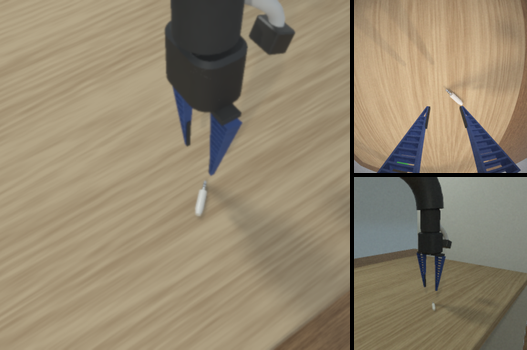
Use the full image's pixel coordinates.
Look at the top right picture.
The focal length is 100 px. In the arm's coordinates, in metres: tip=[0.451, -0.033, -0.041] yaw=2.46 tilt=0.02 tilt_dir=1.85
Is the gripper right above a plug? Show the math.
Plug: at (454, 98)
Going straight down, the gripper lands at: (443, 92)
Error right in the picture ≈ 0.020 m
Error up in the picture ≈ -0.007 m
Picture right, in the arm's axes = (cos(yaw), sin(yaw)) = (cos(2.46), sin(2.46)) = (-0.777, 0.630)
Picture up, in the arm's axes = (-sin(yaw), cos(yaw)) = (-0.630, -0.777)
Move = error right × picture right + error up × picture up = 0.020 × (-0.777, 0.630) + (-0.007) × (-0.630, -0.777) = (-0.011, 0.018) m
Target = tip + move = (0.451, -0.033) + (-0.011, 0.018) = (0.440, -0.015) m
Distance to move = √((-0.011)² + 0.018²) = 0.021 m
Lined up (within 0.02 m)? 0.021 ≥ 0.02, so no
